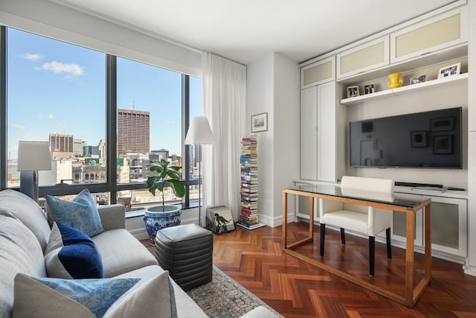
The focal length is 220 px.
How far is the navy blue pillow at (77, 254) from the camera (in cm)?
100.4
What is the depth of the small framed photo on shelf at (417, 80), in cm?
269.1
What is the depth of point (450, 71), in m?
2.429
